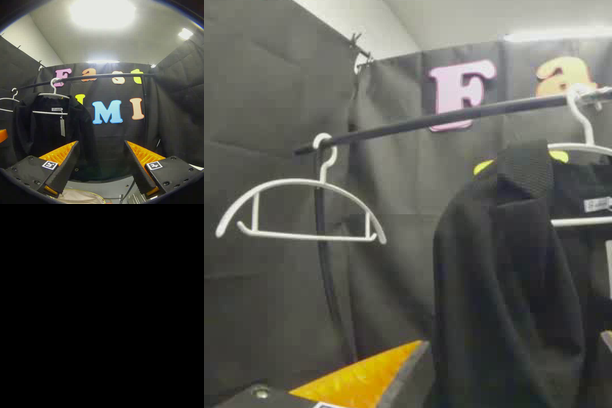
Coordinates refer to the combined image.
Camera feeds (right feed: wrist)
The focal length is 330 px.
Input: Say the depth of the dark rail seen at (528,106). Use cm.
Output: 39.9
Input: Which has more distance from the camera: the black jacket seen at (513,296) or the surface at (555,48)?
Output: surface at (555,48)
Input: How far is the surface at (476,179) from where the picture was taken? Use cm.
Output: 30.5
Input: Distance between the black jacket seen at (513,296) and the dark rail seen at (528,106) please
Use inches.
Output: 11.3
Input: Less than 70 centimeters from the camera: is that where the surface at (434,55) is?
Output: No.
